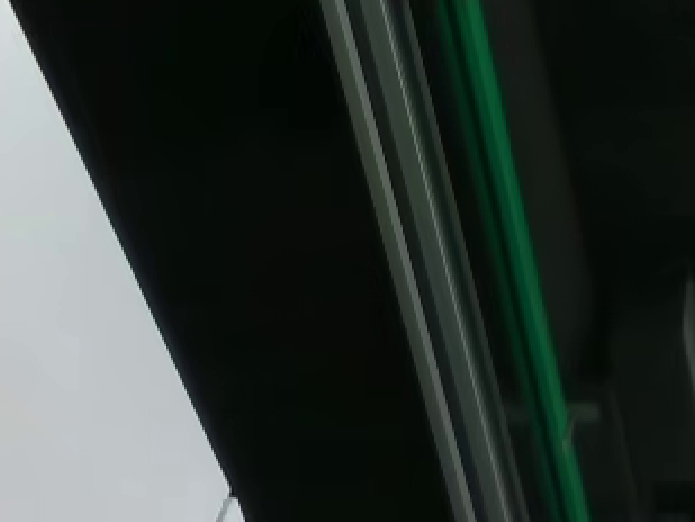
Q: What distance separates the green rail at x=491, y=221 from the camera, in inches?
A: I'd estimate 86.9 in.
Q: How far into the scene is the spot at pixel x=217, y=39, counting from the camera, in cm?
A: About 227.2 cm.
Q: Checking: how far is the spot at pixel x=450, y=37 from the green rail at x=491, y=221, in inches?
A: Close to 12.5 in.
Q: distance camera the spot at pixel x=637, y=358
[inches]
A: Around 99.0 in.
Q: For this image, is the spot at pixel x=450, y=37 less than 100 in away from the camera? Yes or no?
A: yes
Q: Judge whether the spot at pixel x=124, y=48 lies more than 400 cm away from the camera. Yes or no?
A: no
